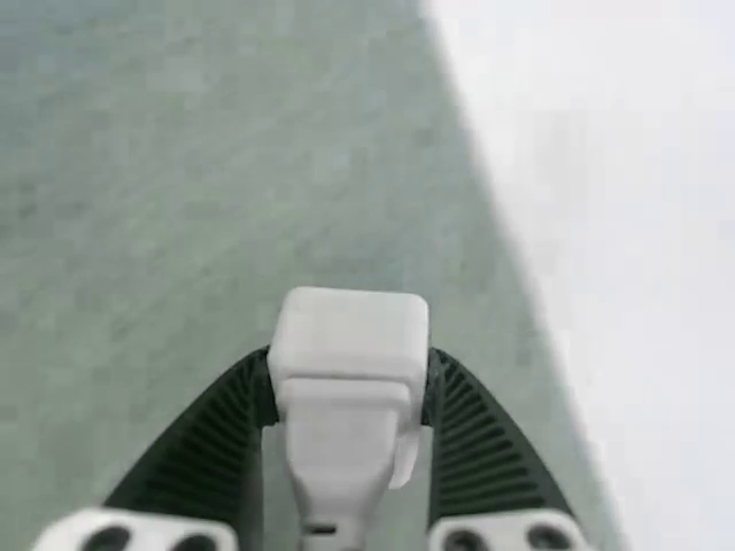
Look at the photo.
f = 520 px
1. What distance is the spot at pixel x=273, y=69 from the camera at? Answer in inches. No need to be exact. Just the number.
10
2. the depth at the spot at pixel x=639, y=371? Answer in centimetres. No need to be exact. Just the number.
34
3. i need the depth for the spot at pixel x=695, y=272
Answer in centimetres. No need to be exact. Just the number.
28
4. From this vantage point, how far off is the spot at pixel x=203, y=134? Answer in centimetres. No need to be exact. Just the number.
23
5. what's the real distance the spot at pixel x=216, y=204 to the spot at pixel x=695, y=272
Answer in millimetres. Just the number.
253
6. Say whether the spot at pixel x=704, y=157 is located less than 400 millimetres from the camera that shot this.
Yes.
